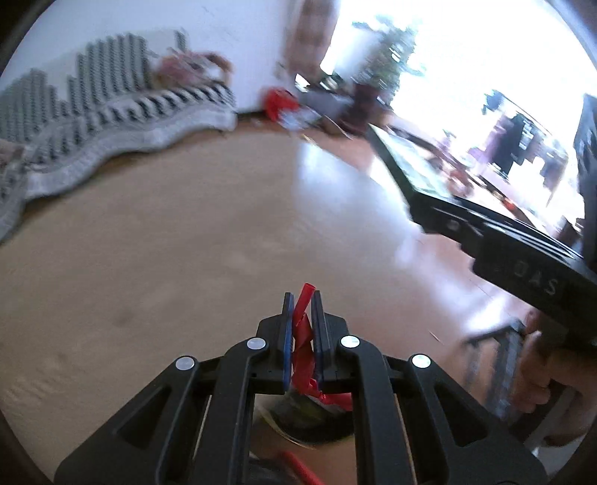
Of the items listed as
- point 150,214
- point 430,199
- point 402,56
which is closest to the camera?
point 430,199

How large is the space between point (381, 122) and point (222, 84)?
2.204 m

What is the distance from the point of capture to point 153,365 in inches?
6.82

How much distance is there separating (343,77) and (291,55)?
31.27 inches

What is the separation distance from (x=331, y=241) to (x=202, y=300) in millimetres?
203

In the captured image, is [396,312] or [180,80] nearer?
[396,312]

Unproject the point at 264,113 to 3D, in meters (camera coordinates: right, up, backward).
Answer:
(-0.366, 1.346, -2.129)

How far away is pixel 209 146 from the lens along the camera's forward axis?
519 mm

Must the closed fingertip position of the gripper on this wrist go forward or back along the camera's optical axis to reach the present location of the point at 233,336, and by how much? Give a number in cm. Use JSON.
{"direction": "forward", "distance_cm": 8.9}

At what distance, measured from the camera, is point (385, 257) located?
13.64 inches

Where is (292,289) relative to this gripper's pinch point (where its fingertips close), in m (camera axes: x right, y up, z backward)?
(-0.009, -0.024, -0.146)

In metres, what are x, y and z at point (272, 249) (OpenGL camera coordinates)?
(-0.037, -0.010, -0.317)

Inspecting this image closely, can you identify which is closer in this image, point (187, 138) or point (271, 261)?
point (271, 261)

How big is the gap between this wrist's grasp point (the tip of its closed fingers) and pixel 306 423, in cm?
14.2

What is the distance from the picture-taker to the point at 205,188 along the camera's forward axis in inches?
15.28

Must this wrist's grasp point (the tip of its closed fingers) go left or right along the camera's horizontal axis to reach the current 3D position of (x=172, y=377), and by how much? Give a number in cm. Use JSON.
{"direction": "left", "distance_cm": 4.1}

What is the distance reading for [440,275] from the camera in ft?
1.131

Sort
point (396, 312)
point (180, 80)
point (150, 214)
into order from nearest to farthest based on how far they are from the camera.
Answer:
point (396, 312) → point (150, 214) → point (180, 80)

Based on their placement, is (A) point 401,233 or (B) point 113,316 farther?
(A) point 401,233

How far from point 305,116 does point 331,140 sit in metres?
0.537

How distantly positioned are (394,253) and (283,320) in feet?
1.017

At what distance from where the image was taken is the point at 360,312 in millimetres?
269

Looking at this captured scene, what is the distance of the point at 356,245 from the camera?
0.352m

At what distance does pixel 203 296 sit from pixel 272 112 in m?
2.299

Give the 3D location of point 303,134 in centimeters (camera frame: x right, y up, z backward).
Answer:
(4.2, 102.7, -202.6)

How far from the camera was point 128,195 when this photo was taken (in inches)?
13.40

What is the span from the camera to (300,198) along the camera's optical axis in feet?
1.358
